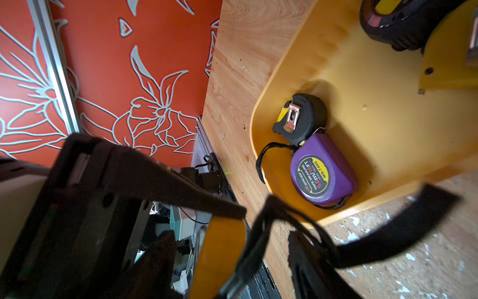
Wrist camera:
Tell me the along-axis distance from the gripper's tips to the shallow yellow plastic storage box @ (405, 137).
Approximately 7.9 cm.
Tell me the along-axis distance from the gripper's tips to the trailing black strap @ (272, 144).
Approximately 15.4 cm.
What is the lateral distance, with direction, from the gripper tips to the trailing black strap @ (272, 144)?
5.4 cm to the right to line up with the trailing black strap @ (272, 144).
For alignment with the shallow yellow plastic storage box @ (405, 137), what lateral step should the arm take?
Close to 15.7 cm to the right.
